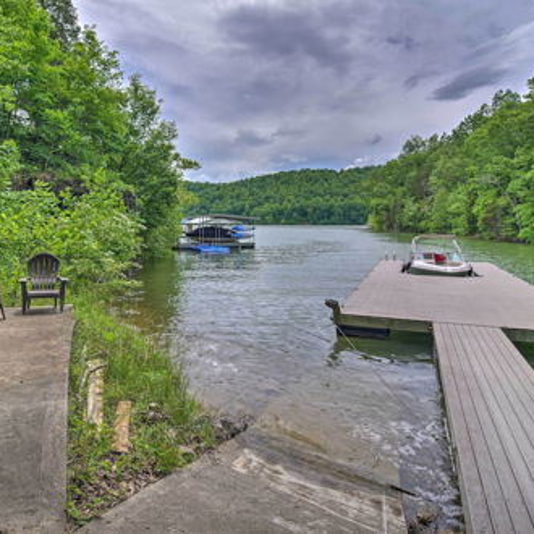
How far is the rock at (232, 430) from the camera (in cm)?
424.6
